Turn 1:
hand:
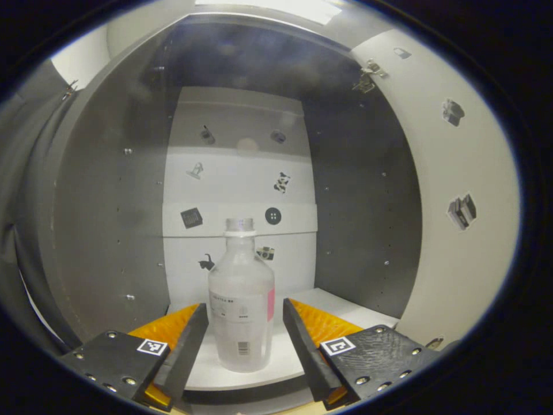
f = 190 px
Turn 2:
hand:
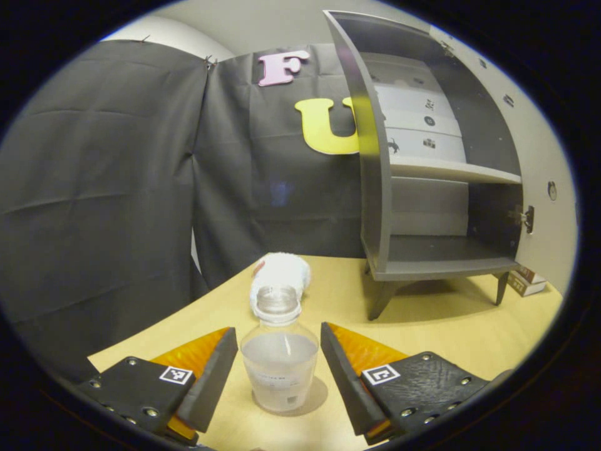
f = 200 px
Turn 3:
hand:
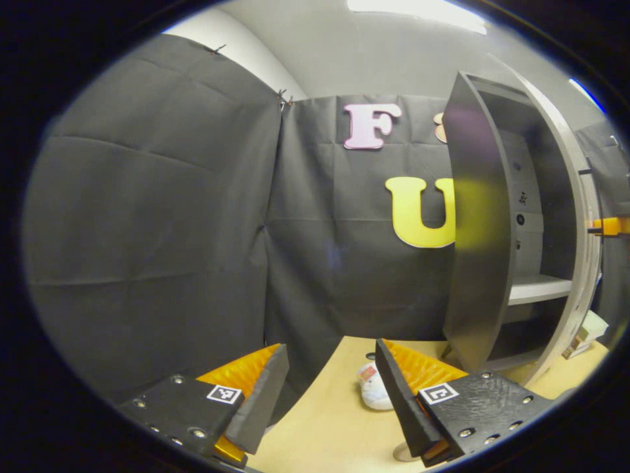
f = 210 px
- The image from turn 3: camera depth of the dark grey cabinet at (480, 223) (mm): 427
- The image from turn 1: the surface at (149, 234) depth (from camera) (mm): 248
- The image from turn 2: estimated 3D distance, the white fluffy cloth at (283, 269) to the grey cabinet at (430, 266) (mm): 333
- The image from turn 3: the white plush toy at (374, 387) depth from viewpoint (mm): 381
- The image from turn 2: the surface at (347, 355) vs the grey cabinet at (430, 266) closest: surface at (347, 355)
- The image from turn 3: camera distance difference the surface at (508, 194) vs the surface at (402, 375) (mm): 194
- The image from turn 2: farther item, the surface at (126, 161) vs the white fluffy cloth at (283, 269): surface at (126, 161)
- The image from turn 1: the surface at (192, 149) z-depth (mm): 404
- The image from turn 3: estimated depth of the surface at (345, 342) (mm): 828
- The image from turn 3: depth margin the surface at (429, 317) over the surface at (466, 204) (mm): 255
